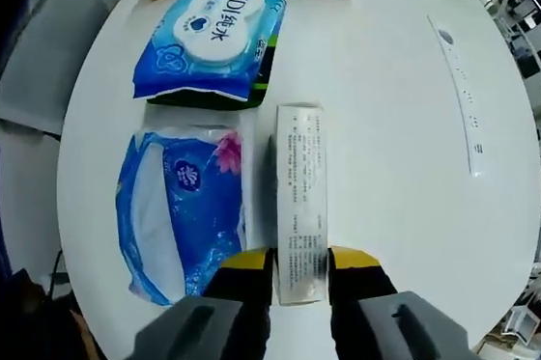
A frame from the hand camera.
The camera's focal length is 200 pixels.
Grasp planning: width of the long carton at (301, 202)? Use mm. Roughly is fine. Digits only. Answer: 27
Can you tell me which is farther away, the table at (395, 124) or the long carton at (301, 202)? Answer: table
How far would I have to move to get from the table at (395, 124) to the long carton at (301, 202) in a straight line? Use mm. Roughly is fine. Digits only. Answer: 145
